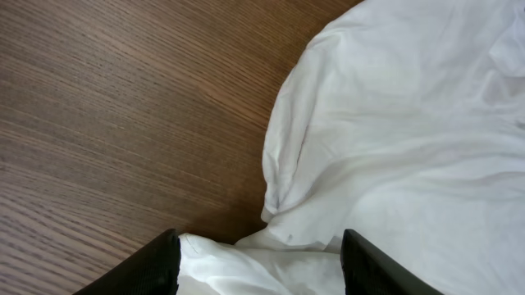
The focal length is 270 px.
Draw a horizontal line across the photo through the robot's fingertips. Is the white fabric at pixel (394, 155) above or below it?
Above.
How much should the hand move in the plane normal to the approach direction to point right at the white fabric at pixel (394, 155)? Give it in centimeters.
Right: 12.0 cm, down: 4.0 cm.
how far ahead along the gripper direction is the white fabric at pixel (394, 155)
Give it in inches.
~5.6 in.
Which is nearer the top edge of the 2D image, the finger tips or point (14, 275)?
The finger tips.
